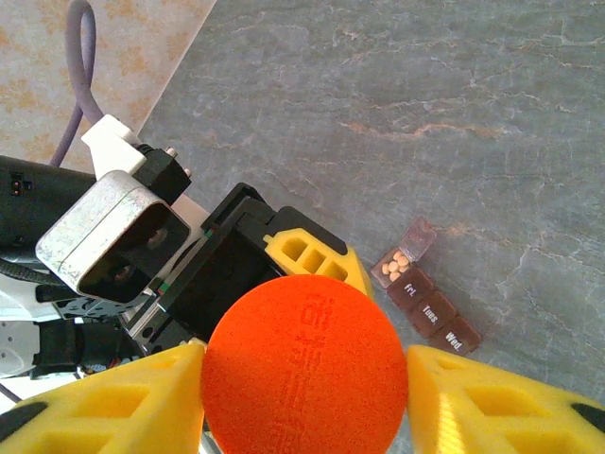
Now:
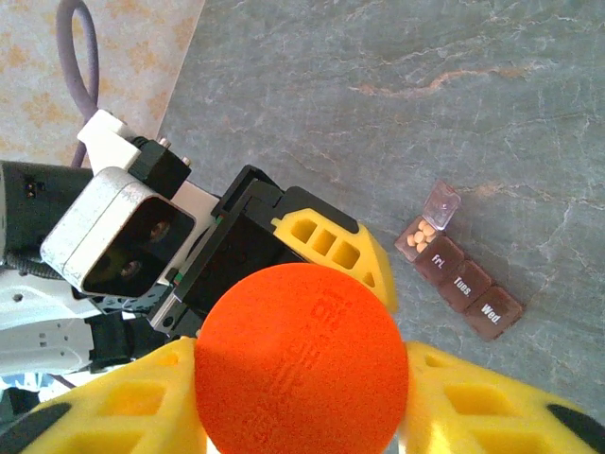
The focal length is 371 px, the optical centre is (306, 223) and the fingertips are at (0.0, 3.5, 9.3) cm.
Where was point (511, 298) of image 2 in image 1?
[472, 328]
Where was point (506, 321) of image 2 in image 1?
[466, 348]
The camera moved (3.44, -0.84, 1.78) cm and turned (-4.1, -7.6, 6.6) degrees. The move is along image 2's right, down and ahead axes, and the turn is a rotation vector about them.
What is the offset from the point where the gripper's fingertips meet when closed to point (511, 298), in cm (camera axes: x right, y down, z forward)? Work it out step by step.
Same point in image 1: (472, 328)
Lens distortion: small
With the camera's turn undone = (472, 328) rotated by (4.1, 7.6, -6.6) degrees = (542, 283)
Parallax in x = 542 - 511 = 31 px
Pixels from centre = 542 - 306 = 236 px
Depth = (focal length * move right - pixels from centre * move ahead) / parallax = (371 * 3.44 - 236 * 1.78) / 31 = (1276.24 - 420.08) / 31 = 856.16 / 31 = 27.6 cm
Right of the camera ≈ 15.4 cm
Down from the camera ≈ 5.6 cm
From the fingertips = (right, down, depth) - fingertips = (15.4, 5.6, 27.6) - (0.0, 3.5, 9.3) = (15.4, 2.1, 18.3) cm
If I closed now, would that point be between the fingertips? no
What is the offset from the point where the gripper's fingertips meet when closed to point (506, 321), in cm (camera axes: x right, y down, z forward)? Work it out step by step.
Same point in image 1: (466, 348)
Lens distortion: small
With the camera's turn undone = (466, 348) rotated by (4.1, 7.6, -6.6) degrees = (537, 304)
Parallax in x = 537 - 506 = 31 px
Pixels from centre = 537 - 306 = 231 px
Depth = (focal length * move right - pixels from centre * move ahead) / parallax = (371 * 3.44 - 231 * 1.78) / 31 = (1276.24 - 411.18) / 31 = 865.06 / 31 = 27.9 cm
Right of the camera ≈ 15.2 cm
Down from the camera ≈ 7.4 cm
From the fingertips = (right, down, depth) - fingertips = (15.2, 7.4, 27.9) - (0.0, 3.5, 9.3) = (15.2, 3.9, 18.6) cm
If I closed now, would that point be between the fingertips? no
